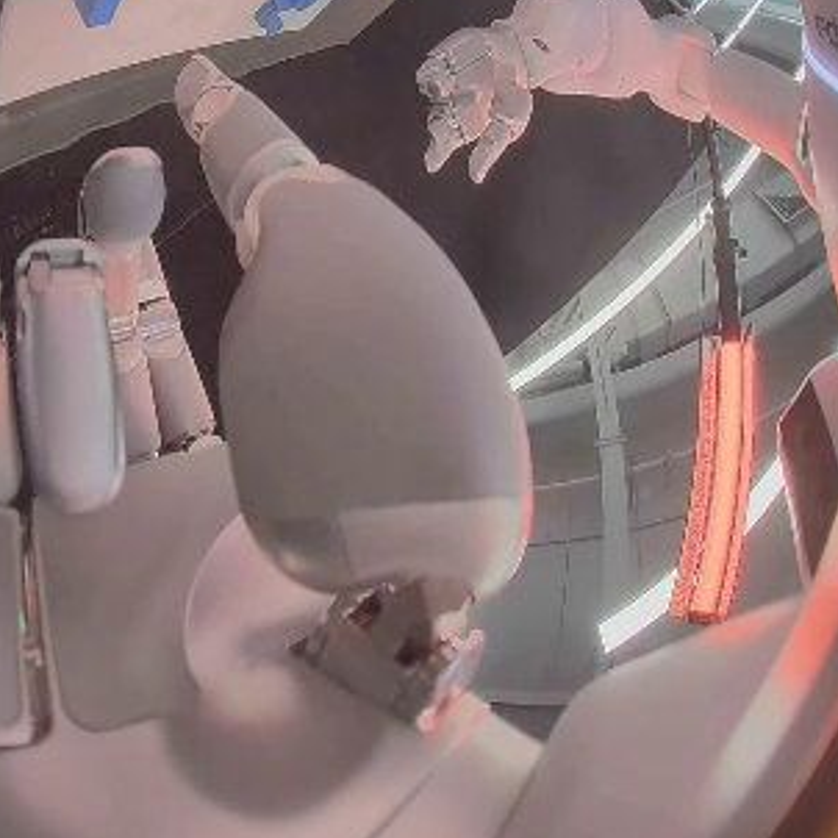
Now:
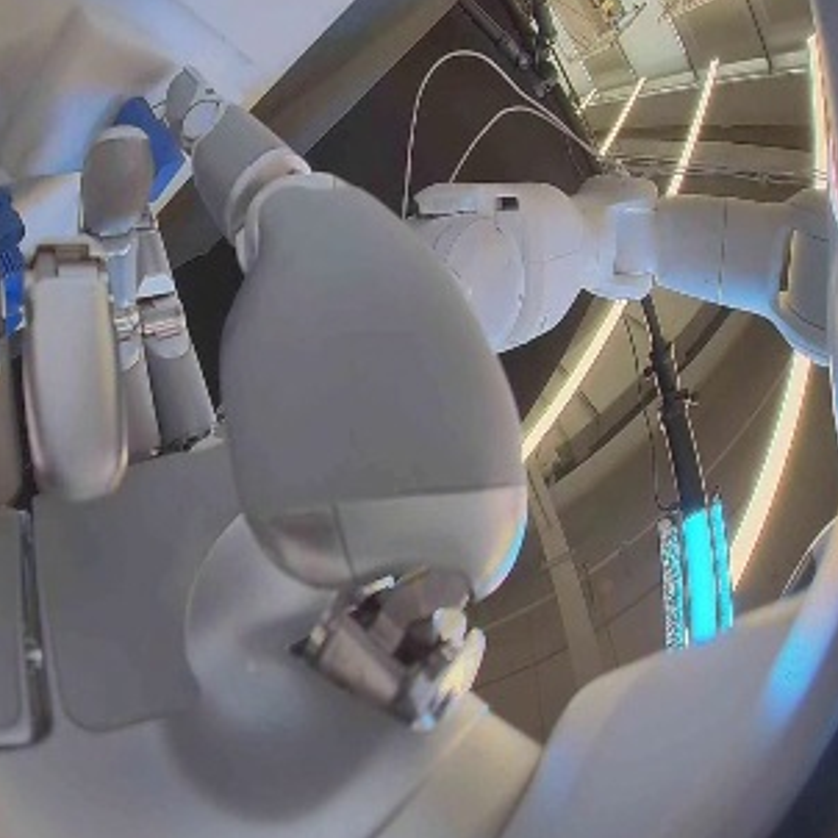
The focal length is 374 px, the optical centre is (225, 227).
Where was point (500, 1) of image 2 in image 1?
out of view
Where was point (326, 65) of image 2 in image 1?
out of view
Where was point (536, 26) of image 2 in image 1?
out of view
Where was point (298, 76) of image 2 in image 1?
out of view
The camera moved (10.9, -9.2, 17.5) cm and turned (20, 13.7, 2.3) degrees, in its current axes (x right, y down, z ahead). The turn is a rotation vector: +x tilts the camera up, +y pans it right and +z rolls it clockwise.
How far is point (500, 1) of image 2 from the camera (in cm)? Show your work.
Same point in image 1: out of view, so can't triangulate
Estimated depth ≈ 55.0 cm
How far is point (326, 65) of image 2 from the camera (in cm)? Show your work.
Same point in image 1: out of view, so can't triangulate
Estimated depth ≈ 28.4 cm
